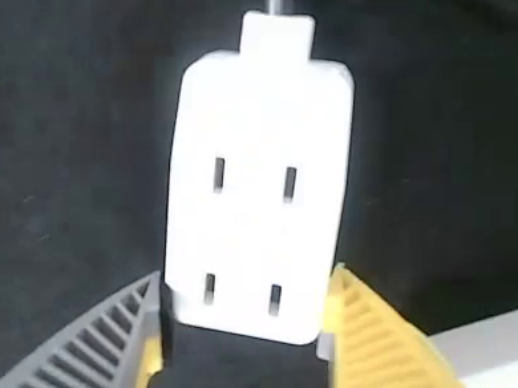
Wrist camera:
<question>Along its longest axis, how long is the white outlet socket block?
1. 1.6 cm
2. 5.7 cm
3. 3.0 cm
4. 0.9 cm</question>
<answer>2</answer>
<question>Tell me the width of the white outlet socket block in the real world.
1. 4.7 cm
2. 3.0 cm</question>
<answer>2</answer>
